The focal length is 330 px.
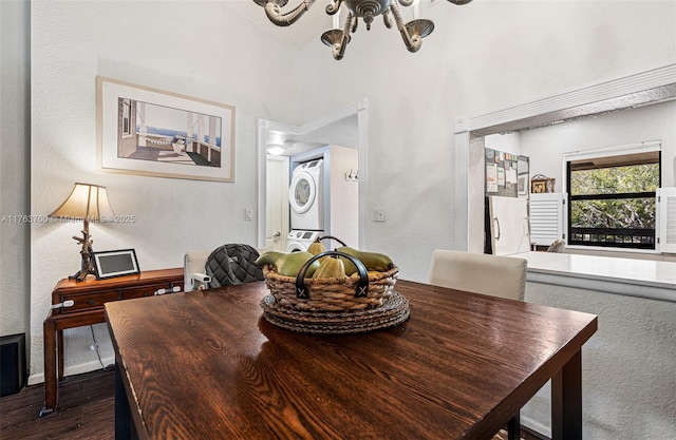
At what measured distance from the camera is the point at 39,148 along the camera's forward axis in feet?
6.94

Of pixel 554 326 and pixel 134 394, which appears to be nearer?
pixel 134 394

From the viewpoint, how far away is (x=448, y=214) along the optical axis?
2127 millimetres

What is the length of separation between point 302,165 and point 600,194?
3.95 metres

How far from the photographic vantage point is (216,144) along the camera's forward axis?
112 inches

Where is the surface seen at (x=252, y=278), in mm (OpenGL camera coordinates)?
(-426, -291, -1631)

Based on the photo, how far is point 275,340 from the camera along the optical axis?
0.75 metres

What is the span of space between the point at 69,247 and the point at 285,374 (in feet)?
7.79

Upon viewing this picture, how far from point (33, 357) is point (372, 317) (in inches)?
99.7

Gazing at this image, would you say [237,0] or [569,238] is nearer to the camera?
[237,0]

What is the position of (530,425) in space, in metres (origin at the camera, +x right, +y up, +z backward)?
(1.03, -1.10, -1.73)

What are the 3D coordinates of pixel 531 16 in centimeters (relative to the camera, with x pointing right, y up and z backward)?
(103, 108, -173)

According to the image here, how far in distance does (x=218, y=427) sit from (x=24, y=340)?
2.58 metres

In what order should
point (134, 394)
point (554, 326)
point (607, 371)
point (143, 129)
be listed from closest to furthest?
point (134, 394) < point (554, 326) < point (607, 371) < point (143, 129)

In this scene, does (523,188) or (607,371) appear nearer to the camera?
(607,371)

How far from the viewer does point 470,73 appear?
6.61 ft

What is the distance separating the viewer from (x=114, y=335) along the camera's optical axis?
804mm

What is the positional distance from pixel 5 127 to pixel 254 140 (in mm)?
1670

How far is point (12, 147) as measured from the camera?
82.4 inches

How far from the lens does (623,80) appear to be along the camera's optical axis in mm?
1428

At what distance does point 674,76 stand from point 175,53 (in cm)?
310

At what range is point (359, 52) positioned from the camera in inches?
109

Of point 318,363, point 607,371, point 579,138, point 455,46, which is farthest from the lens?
point 579,138
